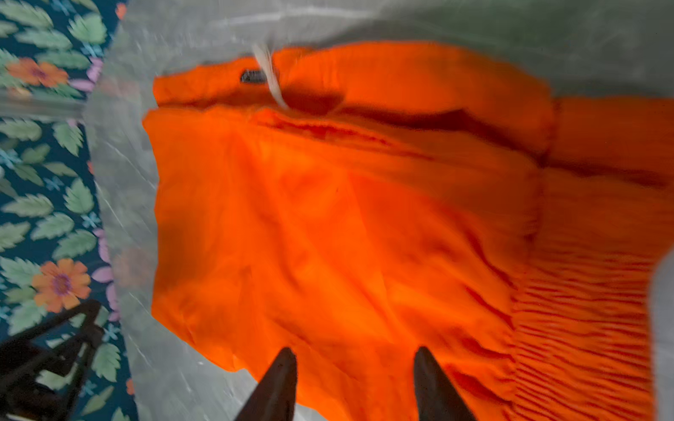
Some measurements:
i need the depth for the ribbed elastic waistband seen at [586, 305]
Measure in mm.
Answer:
I'd say 114 mm.
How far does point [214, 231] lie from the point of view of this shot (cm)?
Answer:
Looks like 34 cm.
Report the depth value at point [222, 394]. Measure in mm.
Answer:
Roughly 388 mm.
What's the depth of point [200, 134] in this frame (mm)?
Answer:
Point [200, 134] sits about 320 mm away.
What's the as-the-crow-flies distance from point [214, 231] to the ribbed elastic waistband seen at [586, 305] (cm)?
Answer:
Best guess: 33 cm.
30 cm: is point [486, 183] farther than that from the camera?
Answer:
no
